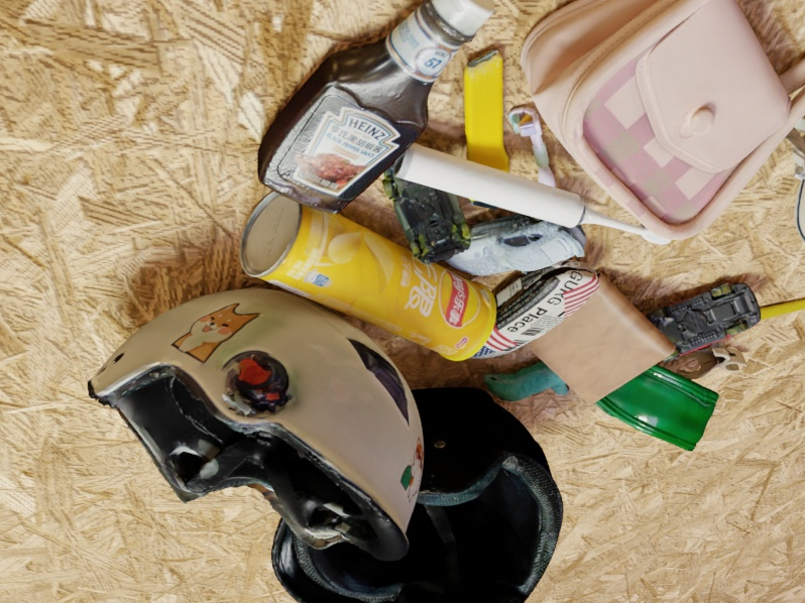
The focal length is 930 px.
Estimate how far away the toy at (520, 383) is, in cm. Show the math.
Endpoints: (486, 388), (560, 377)
Actual size ~ 7.7 cm
Size in the image = sqrt((560 - 486)**2 + (388 - 377)**2) = 75 px
Depth = focal length * actual size / size in the image = 930 * 7.7 / 75 = 95.5 cm
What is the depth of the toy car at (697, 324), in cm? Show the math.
Endpoints: (663, 334), (756, 297)
Actual size ~ 9.7 cm
Size in the image = sqrt((756 - 663)**2 + (334 - 297)**2) = 100 px
Depth = focal length * actual size / size in the image = 930 * 9.7 / 100 = 90.2 cm
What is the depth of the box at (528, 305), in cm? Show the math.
Endpoints: (472, 358), (595, 272)
Actual size ~ 13.6 cm
Size in the image = sqrt((595 - 472)**2 + (358 - 272)**2) = 150 px
Depth = focal length * actual size / size in the image = 930 * 13.6 / 150 = 84.3 cm
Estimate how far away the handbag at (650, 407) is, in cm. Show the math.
Endpoints: (599, 400), (696, 445)
Actual size ~ 11.0 cm
Size in the image = sqrt((696 - 599)**2 + (445 - 400)**2) = 107 px
Depth = focal length * actual size / size in the image = 930 * 11.0 / 107 = 95.6 cm
